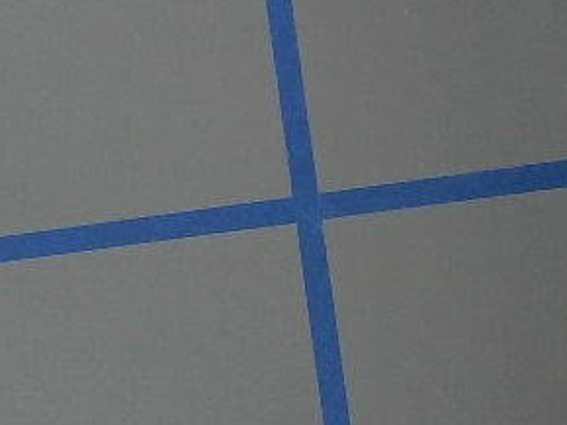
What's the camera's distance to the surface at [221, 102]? The distance from the camera to the surface at [221, 102] is 0.349m.
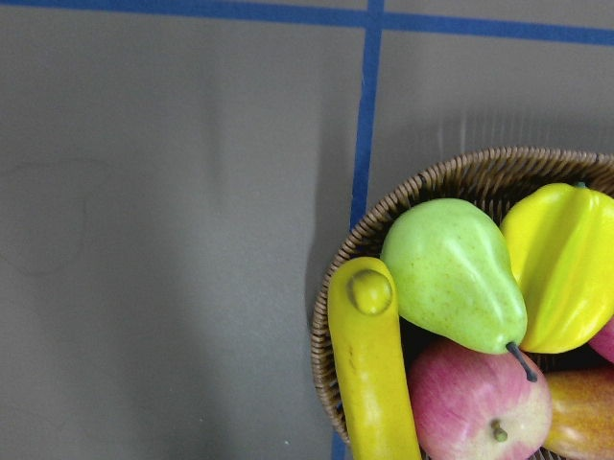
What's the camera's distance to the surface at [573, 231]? The distance from the camera to the surface at [573, 231] is 0.236m.
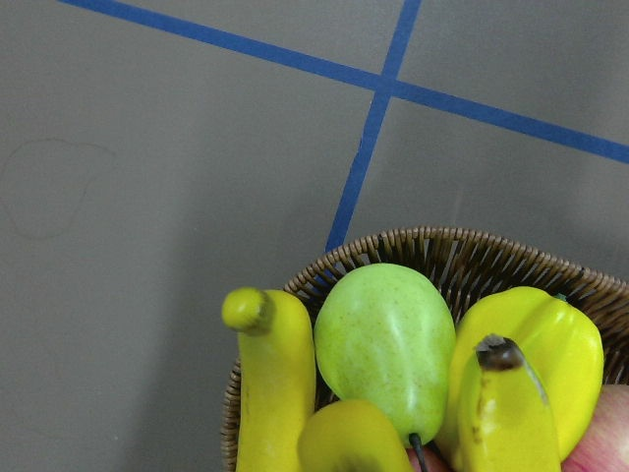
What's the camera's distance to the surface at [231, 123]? The distance from the camera to the surface at [231, 123] is 0.291m.
